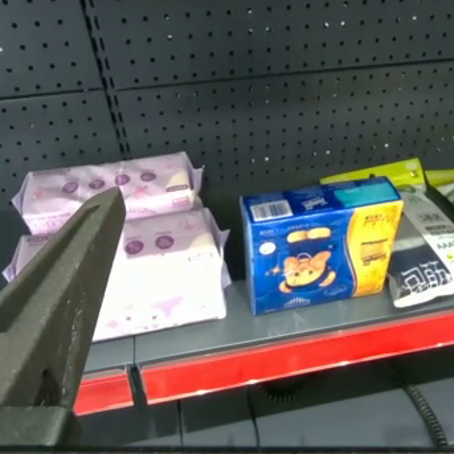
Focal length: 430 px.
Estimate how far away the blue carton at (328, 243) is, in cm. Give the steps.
True size ≈ 16.0 cm
Endpoints: (247, 256), (394, 234)
Size in the image = √((394 − 247)² + (256 − 234)²) = 149 px
Depth = focal length × true size ÷ size in the image = 430 × 16.0 ÷ 149 = 46.2 cm
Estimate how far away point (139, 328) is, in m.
0.481
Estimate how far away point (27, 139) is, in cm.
57.3
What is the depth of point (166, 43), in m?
0.527
